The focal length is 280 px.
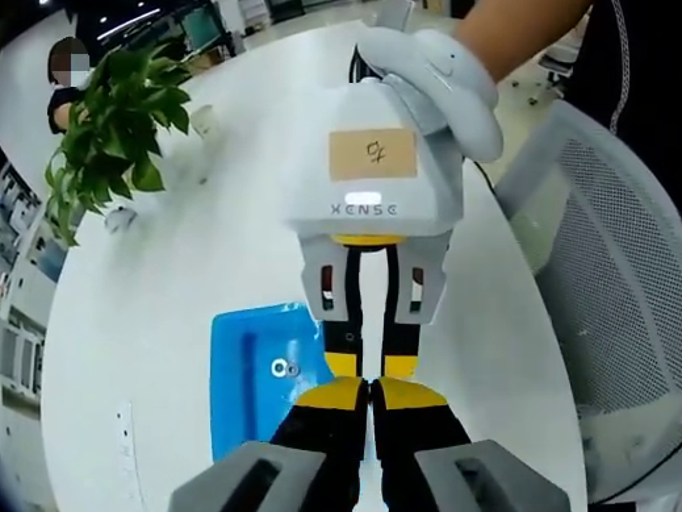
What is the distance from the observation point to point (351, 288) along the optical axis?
161 millimetres

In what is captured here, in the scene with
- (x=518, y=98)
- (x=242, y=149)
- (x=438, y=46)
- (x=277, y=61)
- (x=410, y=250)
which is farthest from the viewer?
(x=518, y=98)

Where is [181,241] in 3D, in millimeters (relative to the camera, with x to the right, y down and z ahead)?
(-278, -24, 426)

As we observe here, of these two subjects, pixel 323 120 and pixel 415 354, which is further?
pixel 415 354

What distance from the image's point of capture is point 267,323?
0.915ft

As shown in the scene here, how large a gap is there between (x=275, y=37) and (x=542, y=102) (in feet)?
13.285

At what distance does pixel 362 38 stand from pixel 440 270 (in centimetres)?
11.8

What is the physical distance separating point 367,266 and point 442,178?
24.1 centimetres

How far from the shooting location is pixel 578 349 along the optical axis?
23.6cm

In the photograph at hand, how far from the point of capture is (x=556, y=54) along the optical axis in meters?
1.036

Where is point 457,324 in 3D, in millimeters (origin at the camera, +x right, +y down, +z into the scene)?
(117, 70, 258)

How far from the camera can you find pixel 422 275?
0.146 metres

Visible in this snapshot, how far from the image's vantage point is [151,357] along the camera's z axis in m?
0.323

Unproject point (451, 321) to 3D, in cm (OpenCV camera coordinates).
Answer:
(11.1, 6.8, 26.1)

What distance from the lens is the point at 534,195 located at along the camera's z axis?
0.285 metres

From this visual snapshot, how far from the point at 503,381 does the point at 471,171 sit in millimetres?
283

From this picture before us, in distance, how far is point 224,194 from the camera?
1.511 feet

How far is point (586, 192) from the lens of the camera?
212 millimetres

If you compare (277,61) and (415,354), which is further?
(277,61)

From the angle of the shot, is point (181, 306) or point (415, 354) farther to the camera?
point (181, 306)

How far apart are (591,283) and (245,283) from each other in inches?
16.91

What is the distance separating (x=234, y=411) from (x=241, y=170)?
16.09 inches

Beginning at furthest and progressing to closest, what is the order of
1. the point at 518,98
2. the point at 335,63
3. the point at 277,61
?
the point at 518,98 → the point at 277,61 → the point at 335,63
